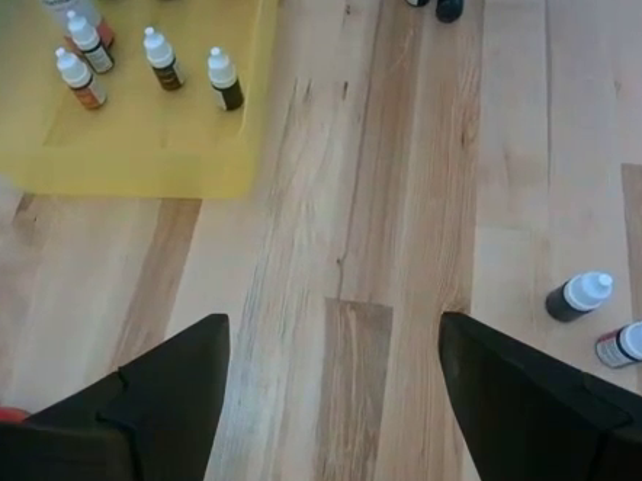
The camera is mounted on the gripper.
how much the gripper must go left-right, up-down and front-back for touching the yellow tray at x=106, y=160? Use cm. left 12.0 / up 1.4 / forward 17.7
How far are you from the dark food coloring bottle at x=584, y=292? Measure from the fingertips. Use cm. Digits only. 18.0
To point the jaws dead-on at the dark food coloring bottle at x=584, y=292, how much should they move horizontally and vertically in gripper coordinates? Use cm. right 13.3 / down 4.1
